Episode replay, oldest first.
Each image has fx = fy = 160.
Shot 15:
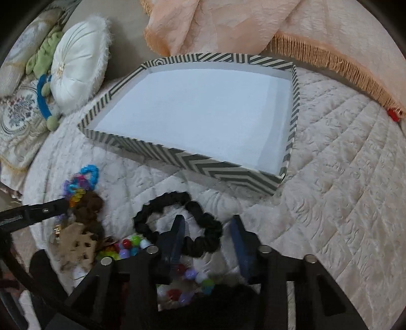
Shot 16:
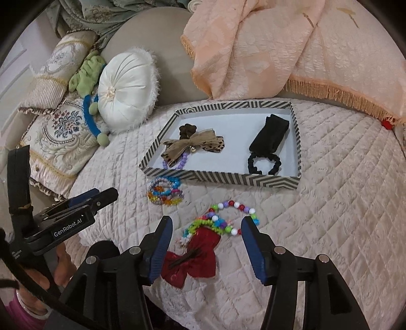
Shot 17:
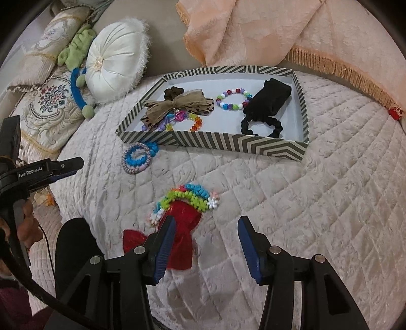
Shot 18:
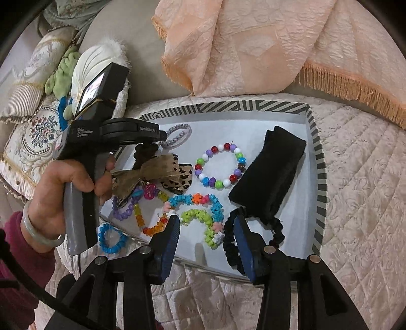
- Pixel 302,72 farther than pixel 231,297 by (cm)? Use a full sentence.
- The range offset of pixel 302,72 beyond pixel 231,297 is 6.8 centimeters.
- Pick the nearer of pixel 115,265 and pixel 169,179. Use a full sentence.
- Checking pixel 115,265 against pixel 169,179, the one with less depth is pixel 115,265.
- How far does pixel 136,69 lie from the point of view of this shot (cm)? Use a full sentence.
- Measured from the camera, pixel 136,69 is 38.6 centimeters away.
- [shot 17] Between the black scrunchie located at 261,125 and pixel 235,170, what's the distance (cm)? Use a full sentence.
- Between the black scrunchie located at 261,125 and pixel 235,170, the distance is 8.9 centimeters.
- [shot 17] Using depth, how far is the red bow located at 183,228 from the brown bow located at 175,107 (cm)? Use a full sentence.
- The direct distance between the red bow located at 183,228 and the brown bow located at 175,107 works out to 22.5 centimeters.
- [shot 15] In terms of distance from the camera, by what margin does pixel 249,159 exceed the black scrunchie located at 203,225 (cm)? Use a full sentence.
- Pixel 249,159 sits deeper in the scene than the black scrunchie located at 203,225, by 2.4 centimeters.
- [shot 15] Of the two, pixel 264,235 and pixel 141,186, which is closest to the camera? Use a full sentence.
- In the comparison between pixel 264,235 and pixel 141,186, the closer to the camera is pixel 264,235.
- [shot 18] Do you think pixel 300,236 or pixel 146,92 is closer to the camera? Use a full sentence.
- Looking at pixel 300,236 and pixel 146,92, the camera sits closer to pixel 300,236.
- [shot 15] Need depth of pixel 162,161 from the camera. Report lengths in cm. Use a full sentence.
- Looking through the camera, pixel 162,161 is about 16.4 centimeters away.
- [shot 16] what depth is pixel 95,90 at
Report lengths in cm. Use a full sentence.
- The camera is separated from pixel 95,90 by 60.8 centimeters.
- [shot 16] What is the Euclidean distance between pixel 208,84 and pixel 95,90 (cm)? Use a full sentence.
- Measured in 3D, the distance from pixel 208,84 to pixel 95,90 is 65.4 centimeters.
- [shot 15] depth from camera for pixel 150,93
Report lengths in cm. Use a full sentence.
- The z-distance from the camera to pixel 150,93 is 24.4 centimeters.
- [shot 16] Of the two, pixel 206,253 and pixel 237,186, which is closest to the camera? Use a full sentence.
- Out of pixel 206,253 and pixel 237,186, closest to the camera is pixel 206,253.
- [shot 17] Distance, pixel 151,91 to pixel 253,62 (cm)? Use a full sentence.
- Pixel 253,62 lies at a distance from pixel 151,91 of about 28.2 centimeters.
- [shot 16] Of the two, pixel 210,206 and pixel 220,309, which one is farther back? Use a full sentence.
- Looking at pixel 210,206 and pixel 220,309, the one further back is pixel 210,206.
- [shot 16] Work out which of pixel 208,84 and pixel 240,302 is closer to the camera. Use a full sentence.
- Of pixel 208,84 and pixel 240,302, the shallower in depth is pixel 240,302.
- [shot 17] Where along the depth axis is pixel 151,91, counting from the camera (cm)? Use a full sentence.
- Pixel 151,91 sits 32.3 centimeters from the camera.
